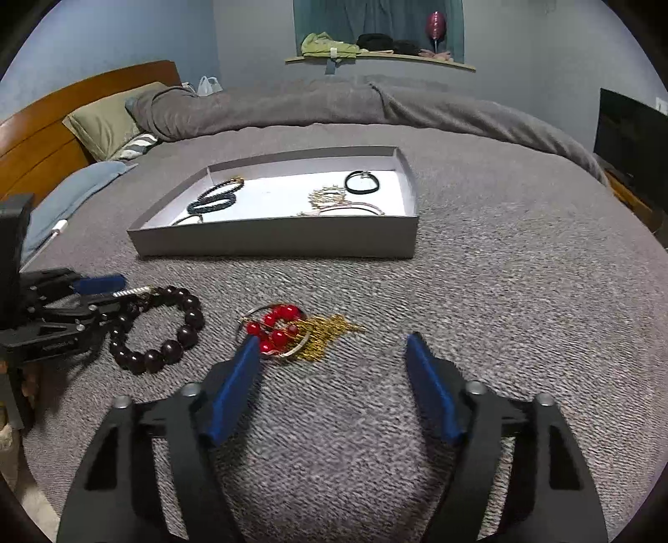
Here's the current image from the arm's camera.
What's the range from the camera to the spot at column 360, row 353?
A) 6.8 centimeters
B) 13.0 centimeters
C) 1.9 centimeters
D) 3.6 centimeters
B
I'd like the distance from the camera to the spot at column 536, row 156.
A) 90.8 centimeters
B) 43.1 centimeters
B
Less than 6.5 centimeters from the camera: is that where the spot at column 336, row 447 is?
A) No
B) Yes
A
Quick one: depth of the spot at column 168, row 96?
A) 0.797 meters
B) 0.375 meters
A
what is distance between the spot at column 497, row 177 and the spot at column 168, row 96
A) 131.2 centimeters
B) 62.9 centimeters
A
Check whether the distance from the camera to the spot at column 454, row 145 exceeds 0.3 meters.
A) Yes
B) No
A
